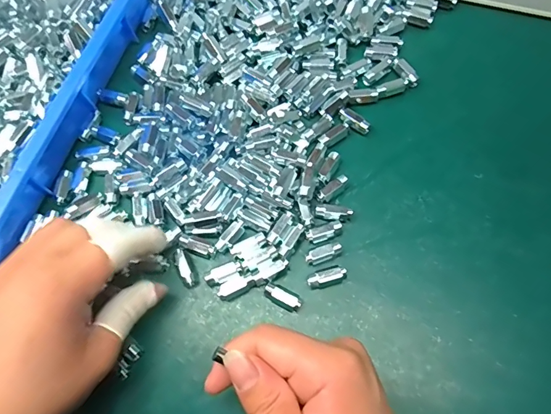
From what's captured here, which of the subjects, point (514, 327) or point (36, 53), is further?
point (36, 53)

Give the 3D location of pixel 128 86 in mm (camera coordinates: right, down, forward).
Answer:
(-131, -108, 371)

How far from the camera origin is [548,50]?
1.158 ft

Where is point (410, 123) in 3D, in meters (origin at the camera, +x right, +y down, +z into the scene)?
(0.112, -0.069, 0.345)

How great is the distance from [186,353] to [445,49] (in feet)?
1.084

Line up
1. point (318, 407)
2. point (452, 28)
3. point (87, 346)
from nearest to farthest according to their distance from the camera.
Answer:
point (318, 407), point (87, 346), point (452, 28)

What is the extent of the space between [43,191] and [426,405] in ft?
1.046

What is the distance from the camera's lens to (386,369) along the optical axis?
278 millimetres

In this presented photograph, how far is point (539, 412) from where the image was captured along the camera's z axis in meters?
0.274

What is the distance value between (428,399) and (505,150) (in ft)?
0.649

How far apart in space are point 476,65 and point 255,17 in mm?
201

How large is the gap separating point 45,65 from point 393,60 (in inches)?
11.50

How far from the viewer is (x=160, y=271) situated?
0.309 m

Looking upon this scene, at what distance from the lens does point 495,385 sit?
27.4 cm

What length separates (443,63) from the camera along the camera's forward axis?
1.192 ft

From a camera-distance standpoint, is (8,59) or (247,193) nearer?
(247,193)

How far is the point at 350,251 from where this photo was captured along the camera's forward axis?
309 millimetres

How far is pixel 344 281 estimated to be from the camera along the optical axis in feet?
0.988

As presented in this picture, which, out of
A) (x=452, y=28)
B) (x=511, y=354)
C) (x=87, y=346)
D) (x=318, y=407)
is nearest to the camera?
(x=318, y=407)

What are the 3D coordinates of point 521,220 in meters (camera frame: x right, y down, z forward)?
(0.183, 0.010, 0.310)

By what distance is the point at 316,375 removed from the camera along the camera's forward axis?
0.206 meters

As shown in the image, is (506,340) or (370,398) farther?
(506,340)

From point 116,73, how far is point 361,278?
0.278 m
